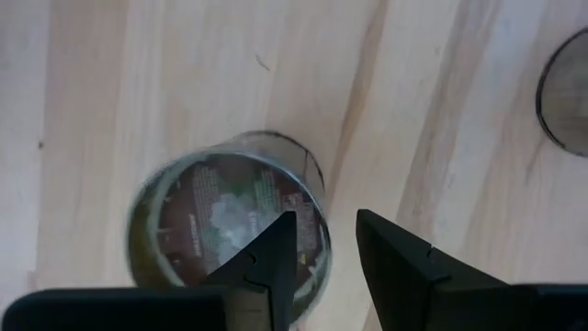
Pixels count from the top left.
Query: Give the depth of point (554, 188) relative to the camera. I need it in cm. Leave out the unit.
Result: 18.0
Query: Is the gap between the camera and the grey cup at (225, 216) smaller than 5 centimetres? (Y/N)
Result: N
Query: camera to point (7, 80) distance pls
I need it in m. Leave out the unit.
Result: 0.181
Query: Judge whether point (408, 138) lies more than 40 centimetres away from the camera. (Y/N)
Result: N
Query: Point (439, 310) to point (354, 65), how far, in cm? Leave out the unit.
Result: 14.4
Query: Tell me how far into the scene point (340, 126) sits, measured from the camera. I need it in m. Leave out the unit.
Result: 0.178
